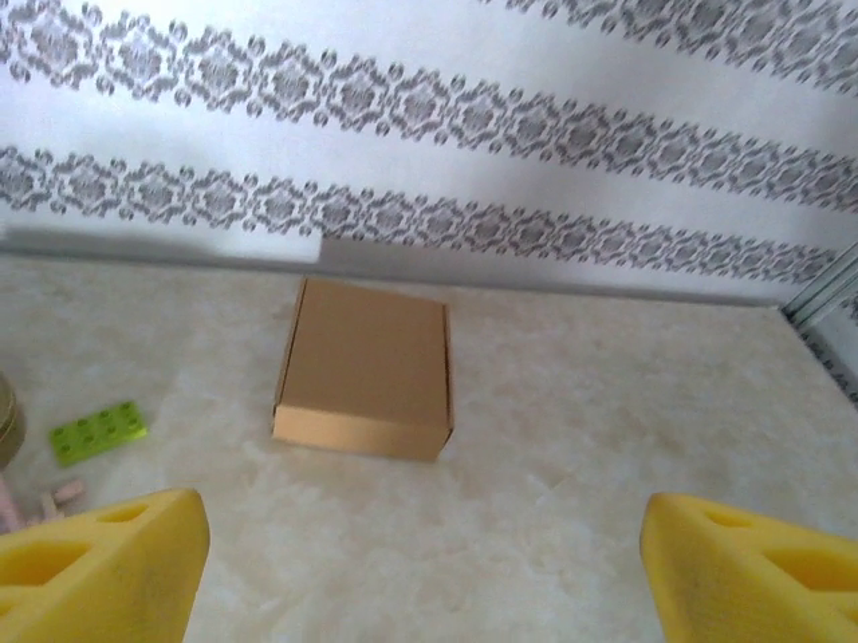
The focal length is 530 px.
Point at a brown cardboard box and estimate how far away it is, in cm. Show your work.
Location: (365, 387)
Opposite edges: (285, 357), (450, 385)
Size in the image = √((450 - 285)² + (385 - 357)²) = 167 px
Real size ≈ 15.0 cm
Distance from the camera = focal length · real size / size in the image = 530 · 15.0 / 167 = 47.6 cm
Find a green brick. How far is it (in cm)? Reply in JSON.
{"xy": [117, 425], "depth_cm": 42.3}
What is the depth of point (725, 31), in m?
0.490
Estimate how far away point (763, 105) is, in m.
0.557
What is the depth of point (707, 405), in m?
0.632
